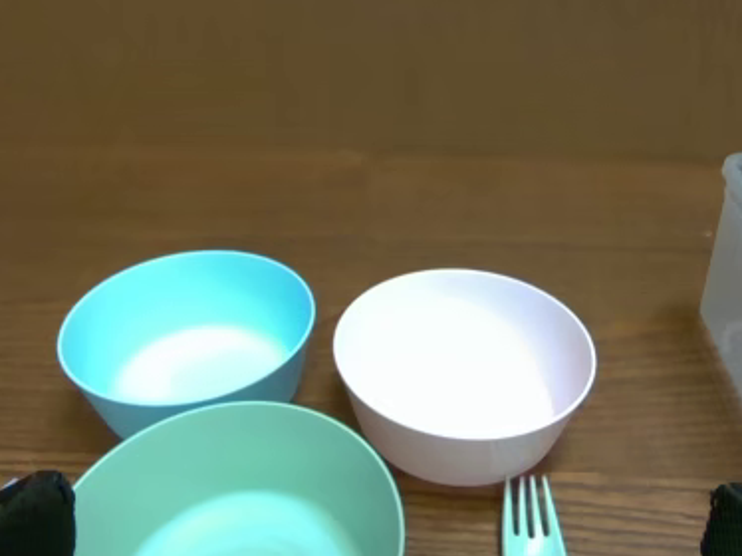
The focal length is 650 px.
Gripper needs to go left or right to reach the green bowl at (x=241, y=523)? Looks like left.
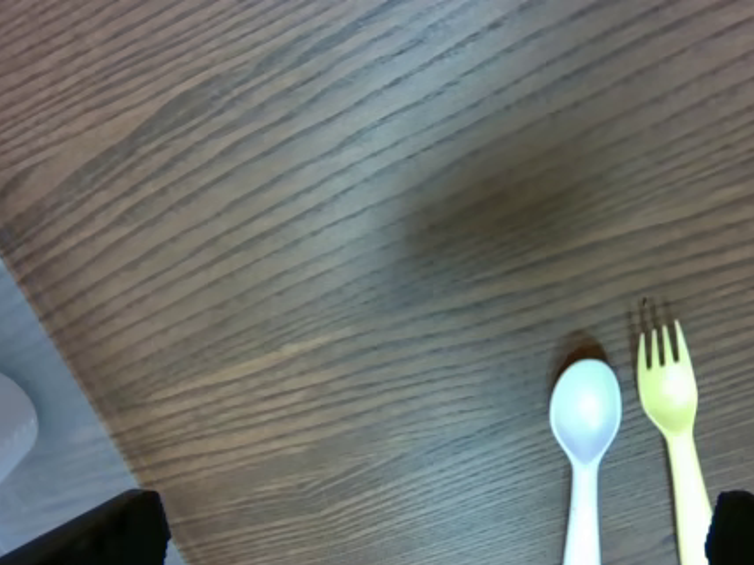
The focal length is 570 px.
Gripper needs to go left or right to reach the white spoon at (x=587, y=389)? Looks like right.
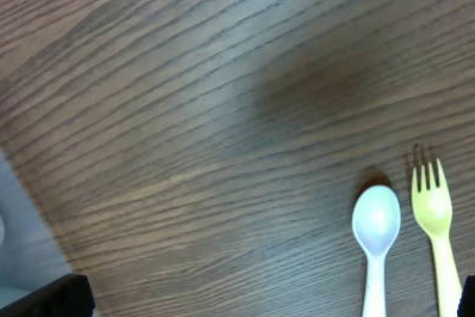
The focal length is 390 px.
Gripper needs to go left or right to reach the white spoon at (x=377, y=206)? Looks like right.
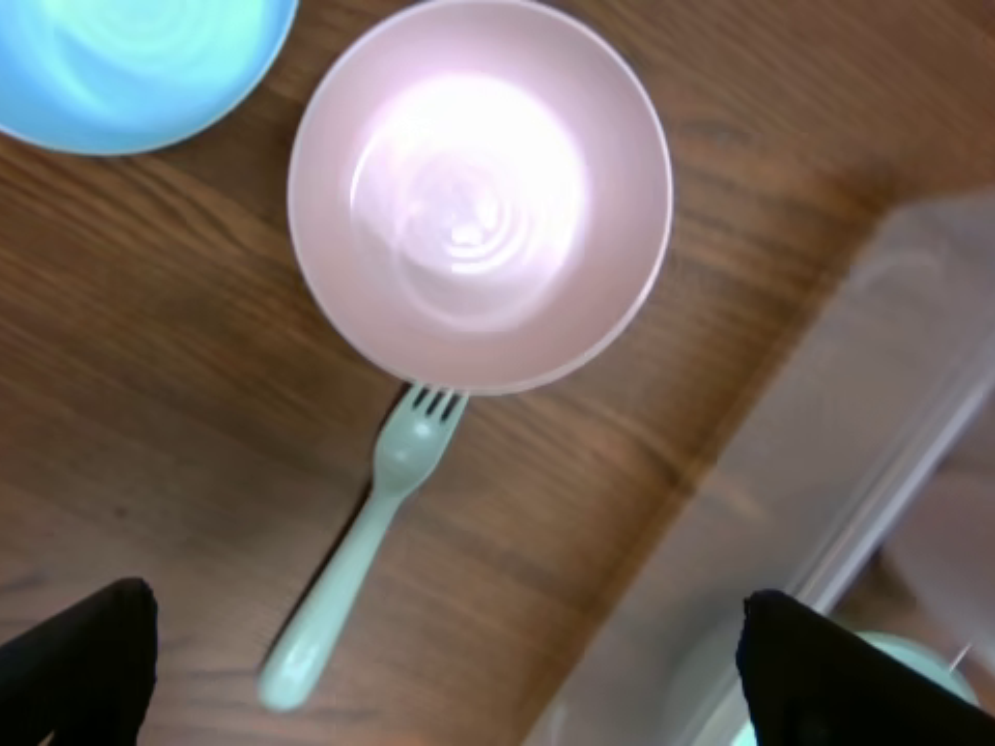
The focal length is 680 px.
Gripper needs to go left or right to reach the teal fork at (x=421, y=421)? Looks like left.
